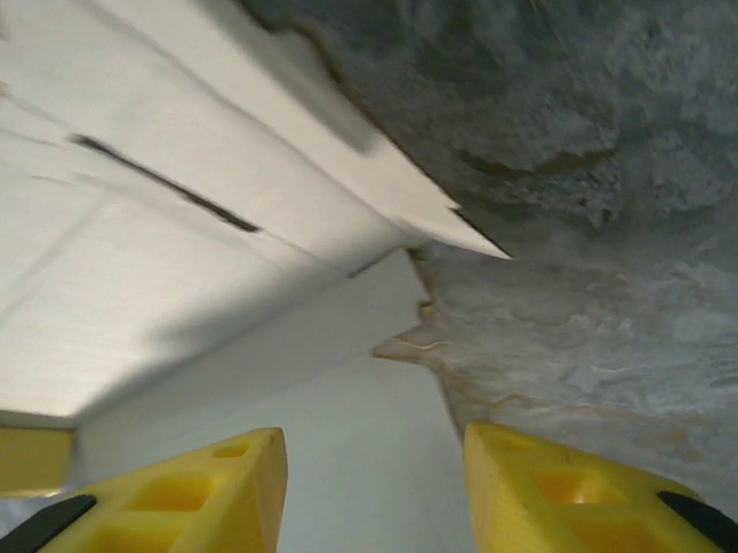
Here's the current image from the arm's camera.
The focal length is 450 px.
* **the spot at pixel <638, 396> camera range:** 12.5cm
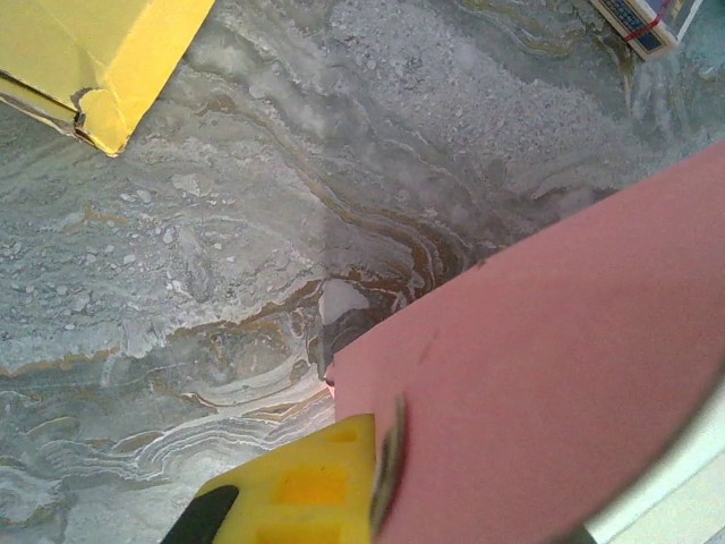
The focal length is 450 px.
* **the spot at pixel <64, 23> camera range:** 12.5cm
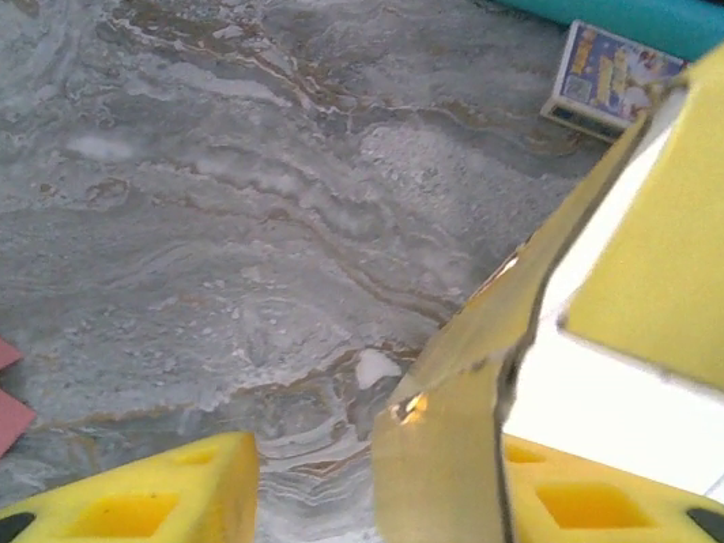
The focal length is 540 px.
* **the spot at pixel <403, 116> camera range:** 30.0cm
